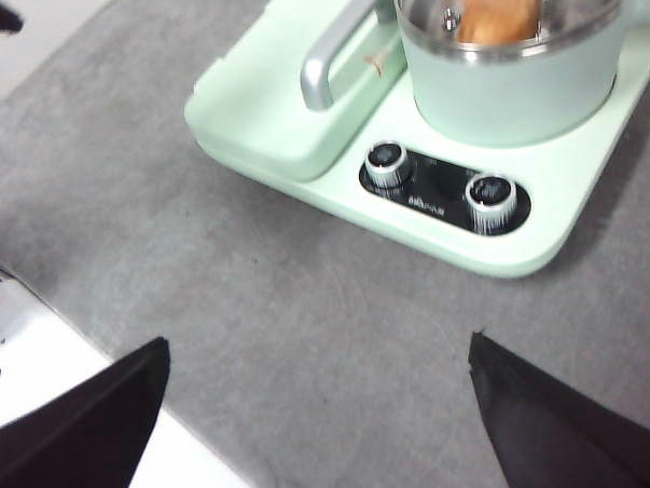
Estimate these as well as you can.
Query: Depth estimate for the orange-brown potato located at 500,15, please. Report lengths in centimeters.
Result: 32.8
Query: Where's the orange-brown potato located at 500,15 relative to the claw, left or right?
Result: right
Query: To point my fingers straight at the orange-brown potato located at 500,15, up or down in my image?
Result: up
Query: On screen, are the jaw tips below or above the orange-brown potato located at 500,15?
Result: below
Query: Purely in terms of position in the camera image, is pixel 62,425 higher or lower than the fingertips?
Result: lower
